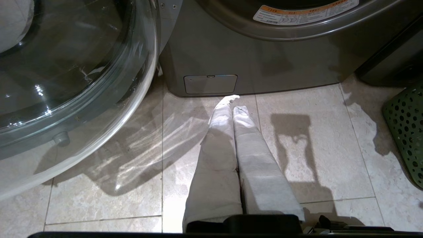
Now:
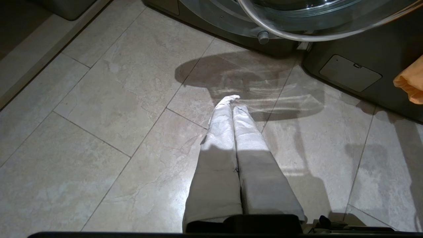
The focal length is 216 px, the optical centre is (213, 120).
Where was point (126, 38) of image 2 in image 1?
out of view
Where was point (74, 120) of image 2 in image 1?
out of view
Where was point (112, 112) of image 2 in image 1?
out of view
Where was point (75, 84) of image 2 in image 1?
out of view
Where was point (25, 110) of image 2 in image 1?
out of view
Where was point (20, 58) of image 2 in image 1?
out of view
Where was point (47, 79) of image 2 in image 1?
out of view
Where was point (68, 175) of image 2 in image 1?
out of view
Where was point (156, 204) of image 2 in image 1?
out of view
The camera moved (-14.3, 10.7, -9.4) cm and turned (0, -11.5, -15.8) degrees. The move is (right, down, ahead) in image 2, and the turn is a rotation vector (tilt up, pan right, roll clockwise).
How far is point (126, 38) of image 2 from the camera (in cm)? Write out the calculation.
In image 1: out of view, so can't triangulate
Estimated depth: about 89.2 cm
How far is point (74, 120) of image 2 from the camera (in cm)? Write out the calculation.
In image 1: out of view, so can't triangulate
Estimated depth: about 74.3 cm
